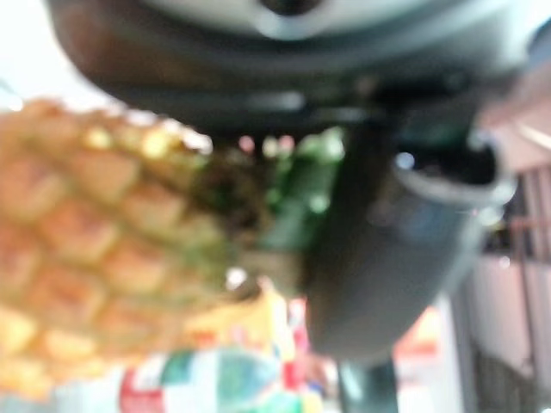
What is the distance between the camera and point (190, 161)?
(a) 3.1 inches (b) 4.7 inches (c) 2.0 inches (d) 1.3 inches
a
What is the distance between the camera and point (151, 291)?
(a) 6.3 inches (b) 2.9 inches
b
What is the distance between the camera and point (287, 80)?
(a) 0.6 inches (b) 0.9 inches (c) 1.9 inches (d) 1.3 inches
c
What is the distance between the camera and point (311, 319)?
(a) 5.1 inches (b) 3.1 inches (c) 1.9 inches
b
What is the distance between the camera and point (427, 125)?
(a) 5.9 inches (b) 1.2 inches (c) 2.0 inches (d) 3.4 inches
c
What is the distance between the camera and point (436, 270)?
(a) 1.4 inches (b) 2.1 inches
b
